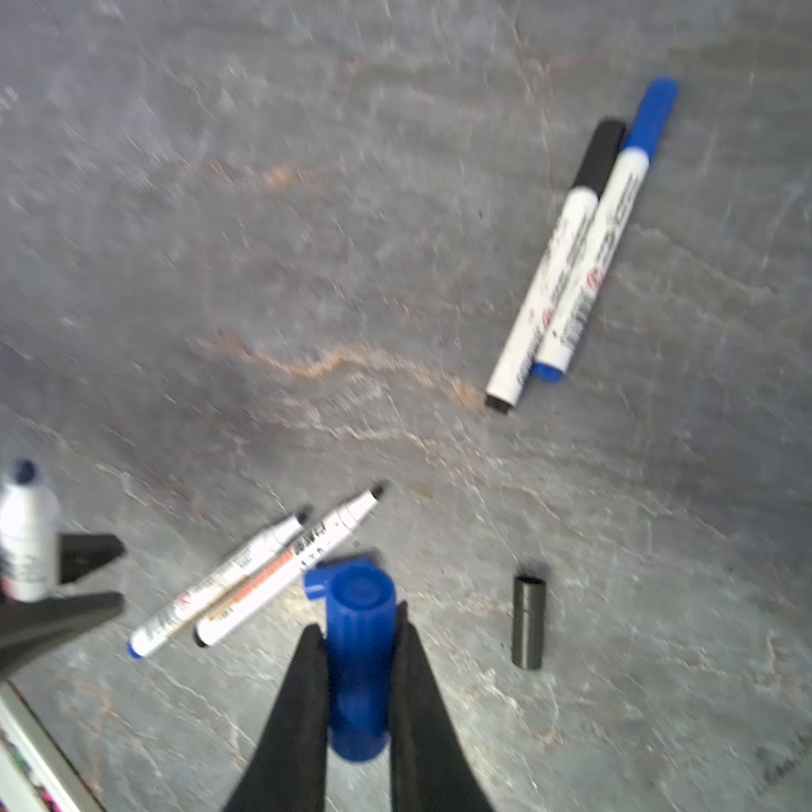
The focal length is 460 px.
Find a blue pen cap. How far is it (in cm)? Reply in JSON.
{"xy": [359, 653], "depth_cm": 8.0}
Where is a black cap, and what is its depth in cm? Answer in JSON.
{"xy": [529, 622], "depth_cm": 19.6}
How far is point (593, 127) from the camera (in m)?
0.224
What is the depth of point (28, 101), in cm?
34.7
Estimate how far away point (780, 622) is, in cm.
18.0
